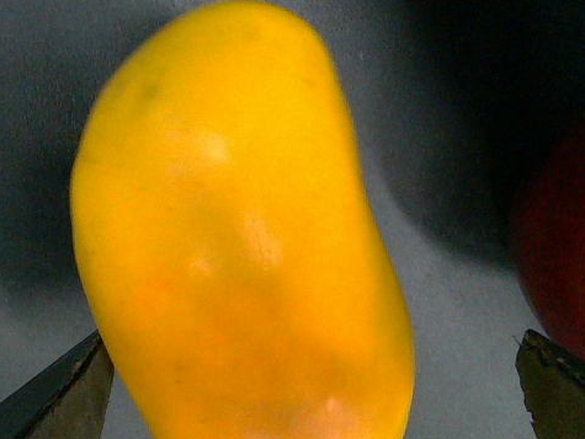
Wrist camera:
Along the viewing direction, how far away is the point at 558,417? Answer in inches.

3.7 inches.

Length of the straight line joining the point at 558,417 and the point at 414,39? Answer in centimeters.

Roughly 9.2 centimeters.

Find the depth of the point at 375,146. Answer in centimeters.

That's 13.6 centimeters.

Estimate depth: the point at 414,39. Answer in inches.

I'd say 5.0 inches.

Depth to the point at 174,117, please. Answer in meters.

I'd say 0.073 meters.

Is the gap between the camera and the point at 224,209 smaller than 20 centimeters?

Yes

